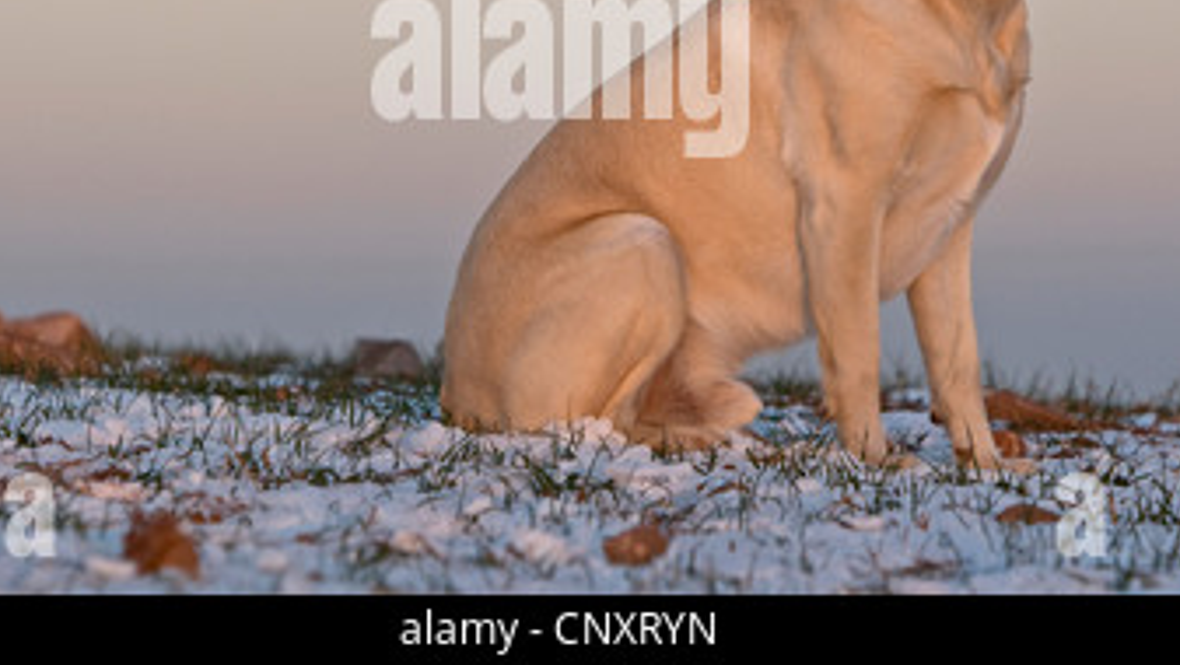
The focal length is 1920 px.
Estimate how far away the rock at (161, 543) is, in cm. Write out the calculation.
Edges: (122, 545), (198, 545)
Actual size ≈ 17.2 cm
Size in pixels = 198 - 122 = 76 px
Depth = focal length * actual size / size in pixels = 1920 * 17.2 / 76 = 434.5 cm
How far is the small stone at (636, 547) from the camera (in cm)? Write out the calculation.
Edges: (605, 560), (669, 533)
Actual size ≈ 16.7 cm
Size in pixels = sqrt((669 - 605)^2 + (560 - 533)^2) = 69 px
Depth = focal length * actual size / size in pixels = 1920 * 16.7 / 69 = 464.7 cm
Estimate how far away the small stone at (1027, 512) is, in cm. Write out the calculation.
Edges: (997, 514), (1058, 515)
Actual size ≈ 17.3 cm
Size in pixels = sqrt((1058 - 997)^2 + (515 - 514)^2) = 61 px
Depth = focal length * actual size / size in pixels = 1920 * 17.3 / 61 = 544.5 cm
